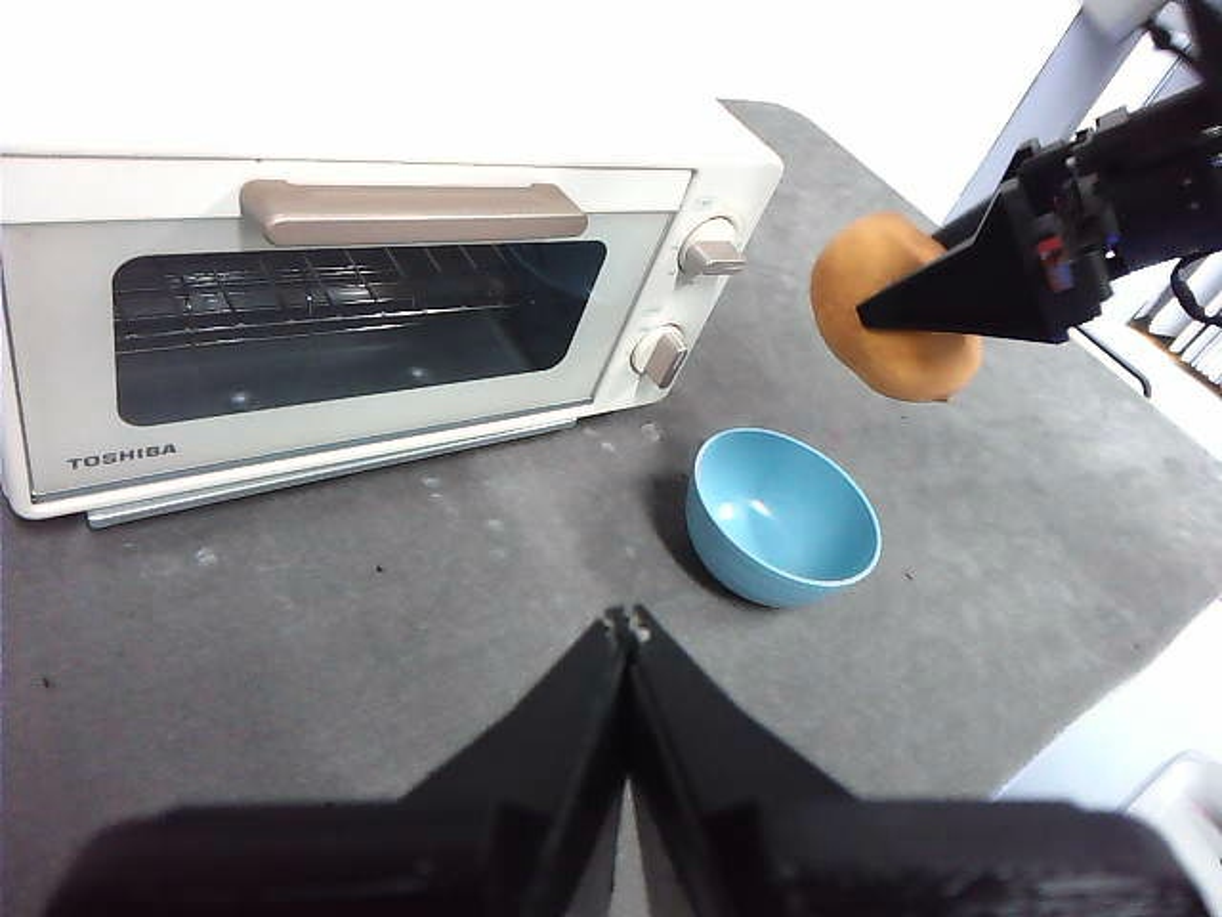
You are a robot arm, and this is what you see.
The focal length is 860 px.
[INFO] real length of the bar handle (cm): 13
[INFO] depth order the blue bowl vs the bar handle - farther: blue bowl
